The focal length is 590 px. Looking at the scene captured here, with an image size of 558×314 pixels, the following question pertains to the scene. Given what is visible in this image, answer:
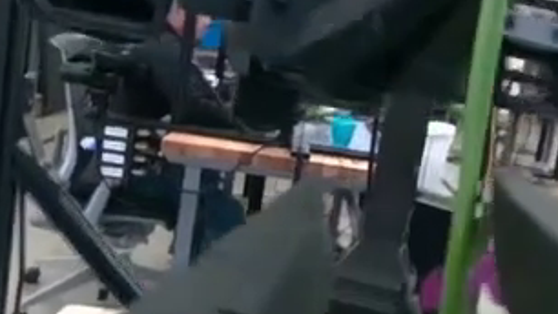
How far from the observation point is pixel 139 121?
2024 mm

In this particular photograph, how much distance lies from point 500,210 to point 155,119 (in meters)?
2.002

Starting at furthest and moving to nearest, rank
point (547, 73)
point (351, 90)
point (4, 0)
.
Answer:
point (4, 0)
point (547, 73)
point (351, 90)

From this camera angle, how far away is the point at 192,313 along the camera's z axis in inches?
2.48

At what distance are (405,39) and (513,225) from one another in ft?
0.188

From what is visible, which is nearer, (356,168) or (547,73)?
(547,73)

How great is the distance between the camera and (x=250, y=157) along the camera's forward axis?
1866 millimetres

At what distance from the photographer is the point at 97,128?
2.050 metres

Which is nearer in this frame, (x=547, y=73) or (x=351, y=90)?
(x=351, y=90)

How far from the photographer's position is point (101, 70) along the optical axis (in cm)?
205.8

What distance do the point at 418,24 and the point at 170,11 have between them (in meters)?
0.072

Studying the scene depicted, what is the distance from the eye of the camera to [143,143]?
2040mm

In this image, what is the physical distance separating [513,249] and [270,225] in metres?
0.038

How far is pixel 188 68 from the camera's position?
6.455 feet

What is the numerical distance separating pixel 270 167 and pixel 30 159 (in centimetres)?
132.8

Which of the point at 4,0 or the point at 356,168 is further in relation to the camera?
the point at 356,168

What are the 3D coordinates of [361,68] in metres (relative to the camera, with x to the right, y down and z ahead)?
(0.021, -0.022, 0.143)

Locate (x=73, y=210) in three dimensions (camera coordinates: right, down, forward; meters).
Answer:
(-0.183, 0.047, 0.564)

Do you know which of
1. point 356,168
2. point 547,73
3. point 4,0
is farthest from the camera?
point 356,168

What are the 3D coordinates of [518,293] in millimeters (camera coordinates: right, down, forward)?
(37, 21, 89)

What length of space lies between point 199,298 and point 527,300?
50mm

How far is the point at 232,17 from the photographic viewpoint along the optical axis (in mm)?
166

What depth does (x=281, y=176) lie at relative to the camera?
6.115ft
